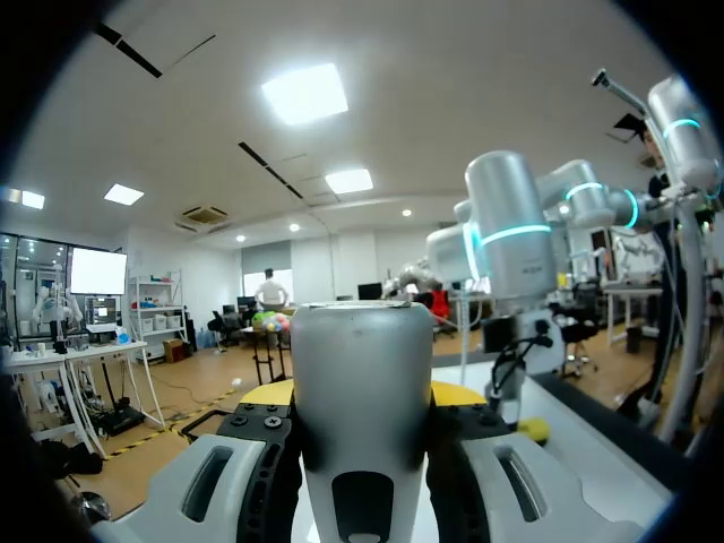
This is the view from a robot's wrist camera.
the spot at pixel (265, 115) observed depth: 1.63m
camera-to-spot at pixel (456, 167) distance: 2.99m
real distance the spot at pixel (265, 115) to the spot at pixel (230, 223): 3.07m
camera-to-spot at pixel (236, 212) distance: 3.66m
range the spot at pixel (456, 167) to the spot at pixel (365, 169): 1.29m
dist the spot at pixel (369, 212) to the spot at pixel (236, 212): 2.44m
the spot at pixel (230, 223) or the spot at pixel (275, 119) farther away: The spot at pixel (230, 223)
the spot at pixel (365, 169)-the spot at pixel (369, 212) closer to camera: The spot at pixel (365, 169)
